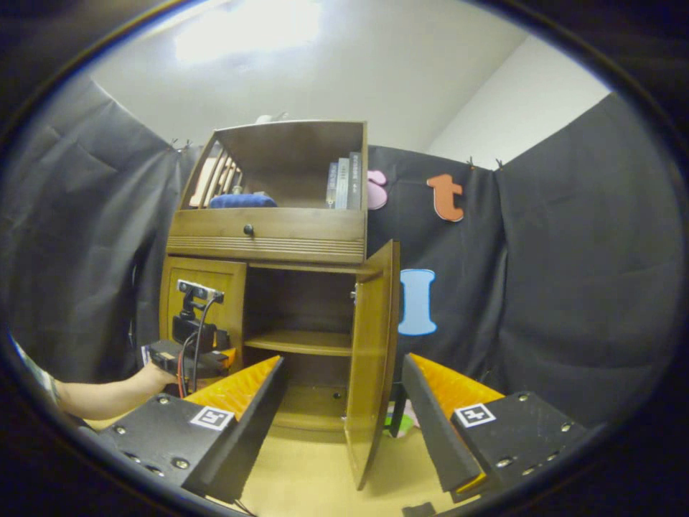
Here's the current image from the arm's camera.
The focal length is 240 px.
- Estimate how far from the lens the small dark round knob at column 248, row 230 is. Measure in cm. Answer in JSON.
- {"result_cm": 52.9}
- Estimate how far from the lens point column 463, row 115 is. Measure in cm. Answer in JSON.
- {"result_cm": 165.7}
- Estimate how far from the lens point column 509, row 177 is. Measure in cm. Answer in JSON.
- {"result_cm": 98.2}
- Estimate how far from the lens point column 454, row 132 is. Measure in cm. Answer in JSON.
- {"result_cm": 181.3}
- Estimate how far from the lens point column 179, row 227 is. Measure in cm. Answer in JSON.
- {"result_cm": 53.1}
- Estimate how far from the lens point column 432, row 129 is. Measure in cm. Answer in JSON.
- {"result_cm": 210.6}
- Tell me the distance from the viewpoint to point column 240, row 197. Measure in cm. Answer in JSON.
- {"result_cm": 59.6}
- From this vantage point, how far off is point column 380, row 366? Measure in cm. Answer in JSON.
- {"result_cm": 24.9}
